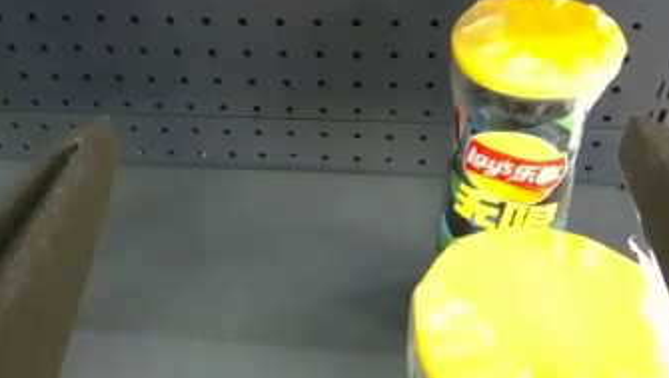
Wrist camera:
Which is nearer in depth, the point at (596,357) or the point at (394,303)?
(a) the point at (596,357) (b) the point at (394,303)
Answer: a
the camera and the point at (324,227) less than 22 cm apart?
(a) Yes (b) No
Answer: b
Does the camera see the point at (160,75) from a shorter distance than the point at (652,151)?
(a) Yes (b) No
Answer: b
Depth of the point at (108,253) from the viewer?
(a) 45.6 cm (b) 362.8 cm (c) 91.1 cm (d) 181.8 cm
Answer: a
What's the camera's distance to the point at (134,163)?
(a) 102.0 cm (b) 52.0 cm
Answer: b
